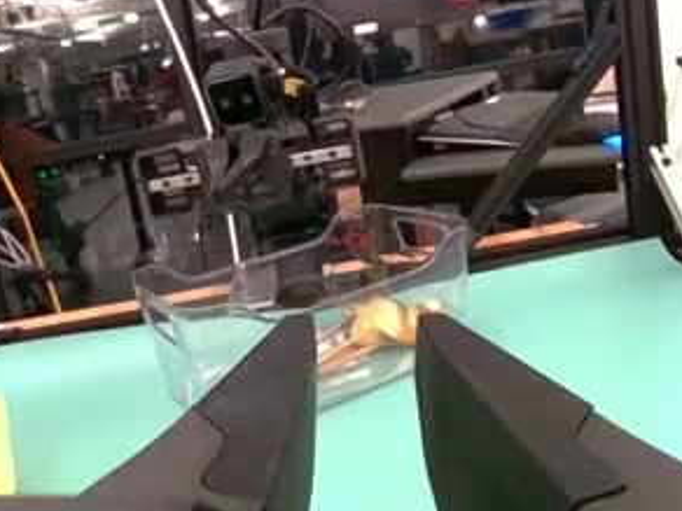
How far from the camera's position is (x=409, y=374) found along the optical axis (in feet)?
1.981

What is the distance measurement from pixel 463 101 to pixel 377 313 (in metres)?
0.827

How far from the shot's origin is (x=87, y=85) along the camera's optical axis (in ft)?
10.990

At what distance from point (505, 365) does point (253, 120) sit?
548 millimetres

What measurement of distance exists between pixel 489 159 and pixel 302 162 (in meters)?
0.564

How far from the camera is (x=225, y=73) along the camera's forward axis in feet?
1.986

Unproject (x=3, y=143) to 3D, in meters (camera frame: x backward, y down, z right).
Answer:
(-3.295, -0.506, -1.526)

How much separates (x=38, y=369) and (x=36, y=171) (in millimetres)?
2854

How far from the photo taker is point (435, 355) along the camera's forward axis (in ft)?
0.310

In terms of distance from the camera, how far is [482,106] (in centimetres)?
134.4

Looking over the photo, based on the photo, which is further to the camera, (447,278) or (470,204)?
(470,204)

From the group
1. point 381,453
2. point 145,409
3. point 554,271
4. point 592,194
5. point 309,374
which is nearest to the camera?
point 309,374

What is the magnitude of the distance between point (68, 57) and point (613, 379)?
325.7 cm

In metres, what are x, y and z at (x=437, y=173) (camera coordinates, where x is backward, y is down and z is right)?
(-1.109, -0.120, 0.139)

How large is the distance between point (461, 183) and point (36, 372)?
2.057 ft

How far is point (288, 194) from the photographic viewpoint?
22.82 inches

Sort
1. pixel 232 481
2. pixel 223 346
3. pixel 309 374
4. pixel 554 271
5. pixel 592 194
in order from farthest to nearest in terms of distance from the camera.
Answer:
1. pixel 592 194
2. pixel 554 271
3. pixel 223 346
4. pixel 309 374
5. pixel 232 481

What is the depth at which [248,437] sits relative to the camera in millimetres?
69

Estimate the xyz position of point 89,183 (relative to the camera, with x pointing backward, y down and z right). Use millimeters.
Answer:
(-3426, -337, -1167)

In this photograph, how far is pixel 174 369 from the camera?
601 mm

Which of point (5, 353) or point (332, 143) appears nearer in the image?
point (332, 143)

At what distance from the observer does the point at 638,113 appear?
756 millimetres

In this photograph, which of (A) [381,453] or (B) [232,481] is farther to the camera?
(A) [381,453]
